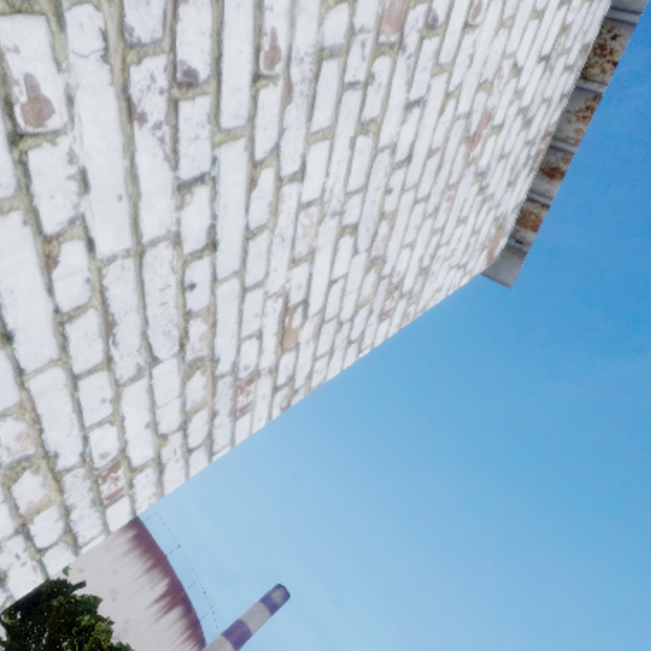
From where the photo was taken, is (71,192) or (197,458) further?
(197,458)

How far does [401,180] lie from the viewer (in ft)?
15.2

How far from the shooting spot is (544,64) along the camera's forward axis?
18.7ft

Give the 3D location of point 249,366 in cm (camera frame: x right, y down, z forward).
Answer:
(-60, 33, 419)

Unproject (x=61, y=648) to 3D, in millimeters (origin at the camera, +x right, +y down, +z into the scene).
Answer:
(-11147, 13629, 20373)

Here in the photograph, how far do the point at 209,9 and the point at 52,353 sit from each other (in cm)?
170

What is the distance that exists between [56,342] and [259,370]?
194cm

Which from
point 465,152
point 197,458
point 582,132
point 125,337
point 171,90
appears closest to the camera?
point 171,90

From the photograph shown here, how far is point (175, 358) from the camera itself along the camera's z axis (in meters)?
3.42

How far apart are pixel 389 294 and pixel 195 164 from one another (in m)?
3.07

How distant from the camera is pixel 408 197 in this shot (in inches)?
192

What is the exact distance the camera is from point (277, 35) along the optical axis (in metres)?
2.89

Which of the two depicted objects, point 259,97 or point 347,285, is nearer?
point 259,97

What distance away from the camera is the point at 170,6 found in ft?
7.70

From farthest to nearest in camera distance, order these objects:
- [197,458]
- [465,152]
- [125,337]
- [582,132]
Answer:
[582,132] → [465,152] → [197,458] → [125,337]

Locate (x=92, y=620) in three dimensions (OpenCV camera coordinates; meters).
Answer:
(-10.21, 12.93, 21.50)

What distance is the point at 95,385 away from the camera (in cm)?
296

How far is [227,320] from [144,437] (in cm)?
98

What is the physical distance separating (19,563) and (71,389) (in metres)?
1.34

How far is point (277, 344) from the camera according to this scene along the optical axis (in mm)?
4357

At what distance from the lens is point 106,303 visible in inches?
108

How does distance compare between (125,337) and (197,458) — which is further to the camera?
(197,458)

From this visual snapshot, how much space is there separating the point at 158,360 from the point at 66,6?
1.86 m
